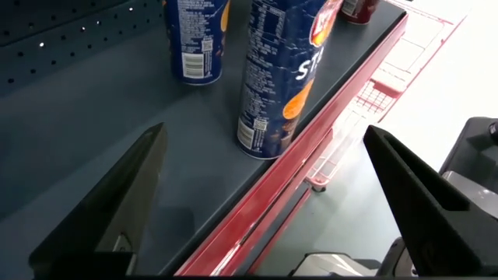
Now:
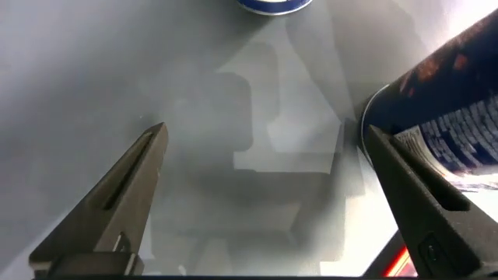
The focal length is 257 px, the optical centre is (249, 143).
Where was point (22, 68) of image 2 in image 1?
[67, 103]
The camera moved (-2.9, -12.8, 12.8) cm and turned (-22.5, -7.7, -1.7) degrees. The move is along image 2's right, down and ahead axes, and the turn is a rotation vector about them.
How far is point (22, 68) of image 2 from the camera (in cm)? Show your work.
Same point in image 1: (67, 103)
Lens distortion: small
Without the rotation = (67, 103) rotated by (22.5, 7.7, 1.7) degrees = (95, -10)
Shift in y = -10 - 68 = -78 px
Pixels from centre = -10 - 143 = -153 px
Depth = (focal length * move down - pixels from centre * move ahead) / shift = (257 * (-12.8) - (-153) * 12.8) / (-78) = (-3289.6 - (-1958.4)) / (-78) = -1331.2 / (-78) = 17.1 cm
